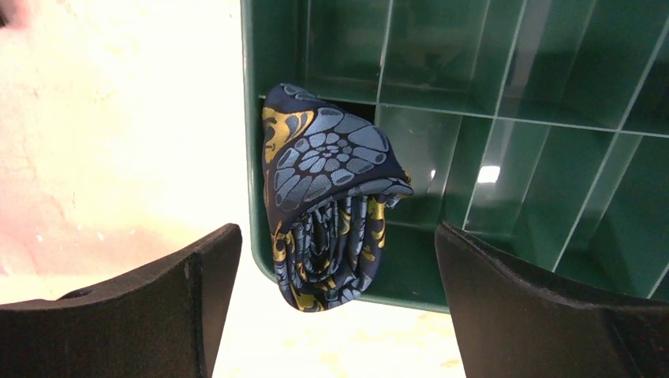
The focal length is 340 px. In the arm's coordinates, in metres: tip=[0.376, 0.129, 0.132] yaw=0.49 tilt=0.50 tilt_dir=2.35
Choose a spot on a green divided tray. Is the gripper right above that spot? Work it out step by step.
Green divided tray: pixel (510, 129)
Going straight down, the gripper lands at: (347, 198)
Offset right in the image ≈ 0.102 m
Offset up in the image ≈ 0.019 m
Image right, in the arm's axes = (cos(yaw), sin(yaw)) = (cos(0.49), sin(0.49)) = (0.882, 0.471)
Image up, in the arm's axes = (-sin(yaw), cos(yaw)) = (-0.471, 0.882)
Move = offset right × image right + offset up × image up = 0.102 × (0.882, 0.471) + 0.019 × (-0.471, 0.882) = (0.081, 0.065) m
New position = tip + move = (0.376, 0.129) + (0.081, 0.065) = (0.457, 0.194) m
Length of the move = √(0.081² + 0.065²) = 0.104 m
Lined up (within 0.02 m)? 0.104 ≥ 0.02, so no
